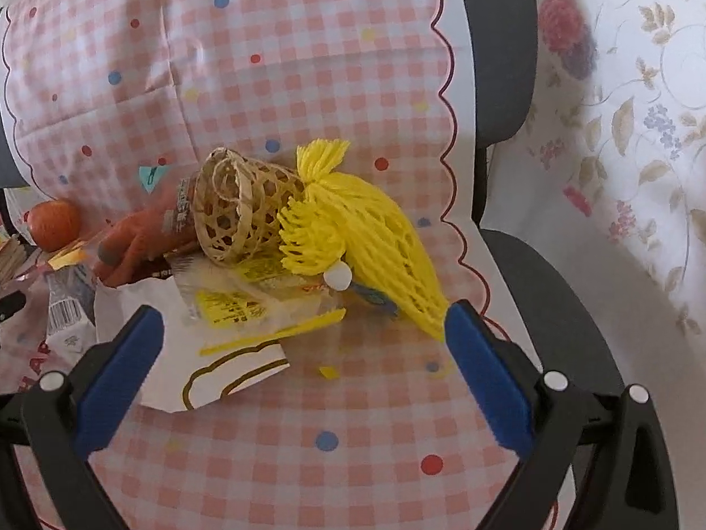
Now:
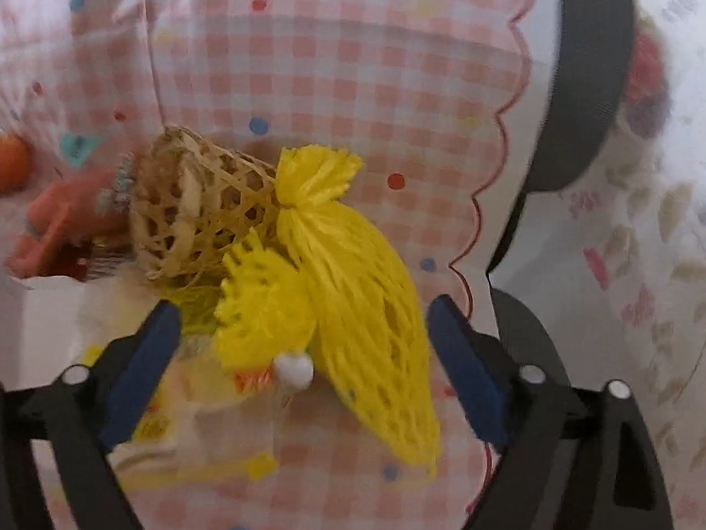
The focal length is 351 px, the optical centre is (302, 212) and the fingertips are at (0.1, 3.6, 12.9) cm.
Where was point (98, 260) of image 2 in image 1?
[176, 259]
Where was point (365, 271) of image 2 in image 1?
[367, 202]
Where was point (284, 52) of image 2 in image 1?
[279, 88]
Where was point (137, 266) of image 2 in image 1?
[207, 257]
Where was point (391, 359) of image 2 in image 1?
[398, 251]
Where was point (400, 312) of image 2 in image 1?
[396, 221]
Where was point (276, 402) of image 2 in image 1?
[332, 330]
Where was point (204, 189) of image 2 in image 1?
[253, 181]
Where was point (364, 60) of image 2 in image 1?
[335, 81]
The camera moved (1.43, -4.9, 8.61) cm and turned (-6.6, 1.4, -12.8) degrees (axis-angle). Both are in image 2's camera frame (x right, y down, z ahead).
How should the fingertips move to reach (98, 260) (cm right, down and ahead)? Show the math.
Same point in image 1: (176, 259)
Lens distortion: noticeable, but triangulation still works here
With the camera's turn undone = (176, 259) rotated by (6.6, -1.4, 12.8) degrees = (164, 189)
Parallax in y = 189 − 260 = -71 px
Pixels from centre = 189 − 212 = -23 px
Depth = (focal length × move down − pixels from centre × move ahead) ÷ parallax = (351 × (-4.9) − (-23) × 8.61) ÷ (-71) = (-1719.9 − (-198.03)) ÷ (-71) = -1521.87 ÷ (-71) = 21.4 cm
Right of the camera ≈ -14.3 cm
Down from the camera ≈ 3.3 cm
From the fingertips = (right, down, depth) − fingertips = (-14.3, 3.3, 21.4) − (0.1, 3.6, 12.9) = (-14.4, -0.3, 8.5) cm
Would the fingertips close on that exact spot? no
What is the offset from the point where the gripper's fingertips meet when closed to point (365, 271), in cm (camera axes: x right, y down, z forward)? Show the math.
Same point in image 1: (367, 202)
Lens distortion: small
With the camera's turn undone = (367, 202) rotated by (6.6, -1.4, 12.8) degrees = (364, 176)
Parallax in y = 176 − 271 = -95 px
Pixels from centre = 176 − 212 = -36 px
Depth = (focal length × move down − pixels from centre × move ahead) ÷ parallax = (351 × (-4.9) − (-36) × 8.61) ÷ (-95) = (-1719.9 − (-309.96)) ÷ (-95) = -1409.94 ÷ (-95) = 14.8 cm
Right of the camera = (x − centre x) × depth ÷ focal length = (365 − 302) × 14.8 ÷ 351 = 2.7 cm
Down from the camera = (y − centre y) × depth ÷ focal length = (271 − 212) × 14.8 ÷ 351 = 2.5 cm
From the fingertips = (right, down, depth) − fingertips = (2.7, 2.5, 14.8) − (0.1, 3.6, 12.9) = (2.6, -1.1, 1.9) cm
Would the fingertips close on that exact spot? no
